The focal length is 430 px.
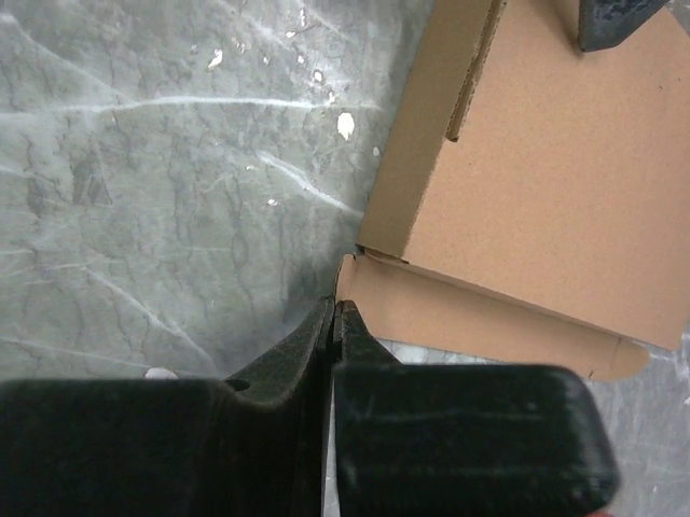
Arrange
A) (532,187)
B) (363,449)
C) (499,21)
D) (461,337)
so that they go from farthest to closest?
(461,337)
(532,187)
(499,21)
(363,449)

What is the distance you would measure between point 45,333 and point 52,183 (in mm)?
43

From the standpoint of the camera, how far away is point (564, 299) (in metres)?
0.175

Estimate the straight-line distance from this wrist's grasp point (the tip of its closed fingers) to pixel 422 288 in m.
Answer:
0.040

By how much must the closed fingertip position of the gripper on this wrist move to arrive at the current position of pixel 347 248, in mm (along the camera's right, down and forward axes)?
(1, -20, 10)

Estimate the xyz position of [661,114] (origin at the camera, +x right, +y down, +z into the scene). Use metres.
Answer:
(0.132, -0.061, 0.180)

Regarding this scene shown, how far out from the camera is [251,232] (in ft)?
0.465

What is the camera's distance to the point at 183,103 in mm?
124

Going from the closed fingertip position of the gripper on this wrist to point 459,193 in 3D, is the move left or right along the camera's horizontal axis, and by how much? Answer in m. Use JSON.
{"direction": "right", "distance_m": 0.038}

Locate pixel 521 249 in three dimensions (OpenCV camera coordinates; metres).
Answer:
(0.062, -0.002, 0.157)

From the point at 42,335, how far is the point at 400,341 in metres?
0.123

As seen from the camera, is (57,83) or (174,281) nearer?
(57,83)

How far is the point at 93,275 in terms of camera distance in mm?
123

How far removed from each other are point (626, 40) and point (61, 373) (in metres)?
0.228

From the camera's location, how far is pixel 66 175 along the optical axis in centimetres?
11.5

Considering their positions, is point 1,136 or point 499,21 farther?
point 499,21

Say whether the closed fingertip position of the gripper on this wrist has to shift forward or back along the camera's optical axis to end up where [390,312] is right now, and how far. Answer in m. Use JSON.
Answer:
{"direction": "forward", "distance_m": 0.021}

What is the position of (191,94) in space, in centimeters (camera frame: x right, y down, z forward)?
(-4.8, -4.8, 12.5)

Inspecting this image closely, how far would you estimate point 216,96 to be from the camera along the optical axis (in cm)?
12.8

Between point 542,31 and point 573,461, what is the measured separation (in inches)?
5.95

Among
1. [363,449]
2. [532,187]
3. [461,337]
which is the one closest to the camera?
[363,449]

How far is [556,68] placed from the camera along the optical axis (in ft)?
0.484

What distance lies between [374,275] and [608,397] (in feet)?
0.690

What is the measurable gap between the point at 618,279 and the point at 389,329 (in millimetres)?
108

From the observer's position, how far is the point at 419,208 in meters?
0.131

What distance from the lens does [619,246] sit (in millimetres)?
185
